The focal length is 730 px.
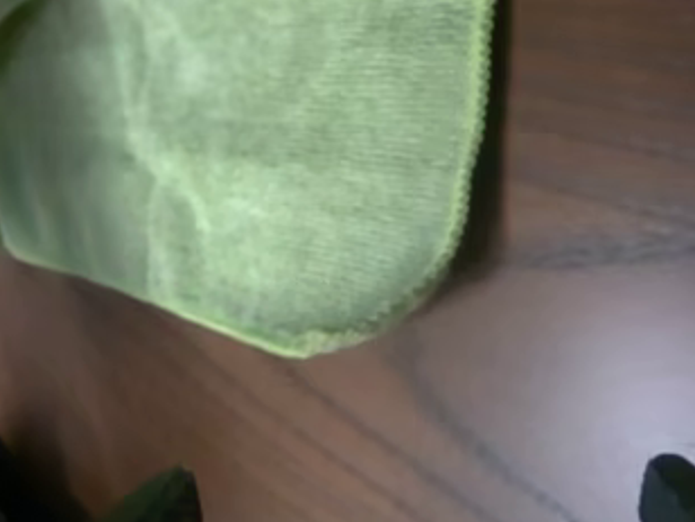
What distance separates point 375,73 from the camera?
19.0 cm

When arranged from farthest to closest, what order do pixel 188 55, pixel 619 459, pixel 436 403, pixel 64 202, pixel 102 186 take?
pixel 64 202, pixel 102 186, pixel 188 55, pixel 436 403, pixel 619 459

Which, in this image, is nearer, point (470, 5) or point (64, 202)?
point (470, 5)

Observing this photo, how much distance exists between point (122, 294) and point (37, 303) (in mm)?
87

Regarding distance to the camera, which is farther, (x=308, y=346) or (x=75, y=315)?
(x=75, y=315)

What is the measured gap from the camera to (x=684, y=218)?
13.9cm

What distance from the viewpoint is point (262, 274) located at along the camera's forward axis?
23.5cm

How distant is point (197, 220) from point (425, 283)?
0.112 metres

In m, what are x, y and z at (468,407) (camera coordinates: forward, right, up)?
(0.184, 0.031, -0.037)

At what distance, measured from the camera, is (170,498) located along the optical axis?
8.8cm

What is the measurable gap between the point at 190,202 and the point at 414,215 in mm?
105

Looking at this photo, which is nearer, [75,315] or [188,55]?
[188,55]

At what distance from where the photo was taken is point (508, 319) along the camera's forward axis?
0.173 m

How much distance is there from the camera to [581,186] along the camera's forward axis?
155 mm

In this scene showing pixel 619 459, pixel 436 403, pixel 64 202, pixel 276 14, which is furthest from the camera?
pixel 64 202

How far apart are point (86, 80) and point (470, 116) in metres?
0.204

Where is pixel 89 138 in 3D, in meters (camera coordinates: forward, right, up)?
(0.317, -0.108, 0.052)

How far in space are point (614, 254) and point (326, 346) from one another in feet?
0.283

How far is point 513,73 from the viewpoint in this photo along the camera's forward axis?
0.164 metres

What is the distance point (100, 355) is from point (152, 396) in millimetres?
44

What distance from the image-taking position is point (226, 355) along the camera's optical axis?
0.260m

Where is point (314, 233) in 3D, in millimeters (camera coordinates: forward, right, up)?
(215, -9, 8)

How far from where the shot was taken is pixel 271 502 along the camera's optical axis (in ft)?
0.819
